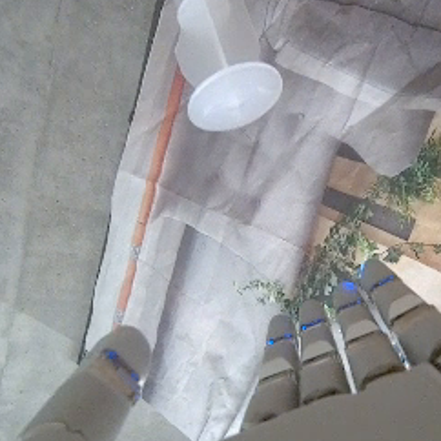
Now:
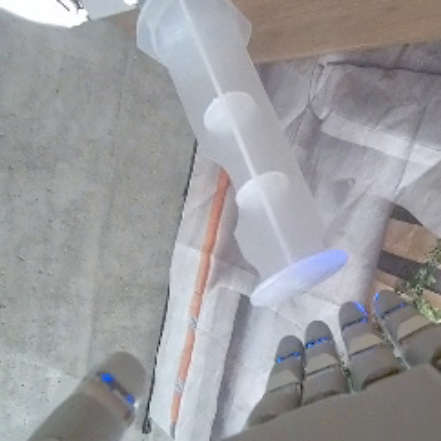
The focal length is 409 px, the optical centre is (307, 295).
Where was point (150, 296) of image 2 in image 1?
[89, 223]
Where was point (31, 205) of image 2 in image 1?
out of view
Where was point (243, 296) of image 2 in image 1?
[188, 226]
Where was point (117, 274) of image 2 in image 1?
[53, 196]
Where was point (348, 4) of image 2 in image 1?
out of view
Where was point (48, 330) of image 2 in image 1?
out of view
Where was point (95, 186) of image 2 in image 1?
[30, 96]
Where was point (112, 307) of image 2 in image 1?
[46, 230]
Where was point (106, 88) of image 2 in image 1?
out of view
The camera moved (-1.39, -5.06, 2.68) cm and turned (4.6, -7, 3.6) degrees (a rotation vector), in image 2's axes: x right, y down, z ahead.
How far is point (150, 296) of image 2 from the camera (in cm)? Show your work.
In image 1: (89, 223)
Lens distortion: small, but non-square pixels can throw off triangulation
Depth by eye ≈ 105.9 cm
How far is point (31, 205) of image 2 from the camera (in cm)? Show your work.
In image 1: out of view, so can't triangulate
Depth by eye ≈ 81.6 cm
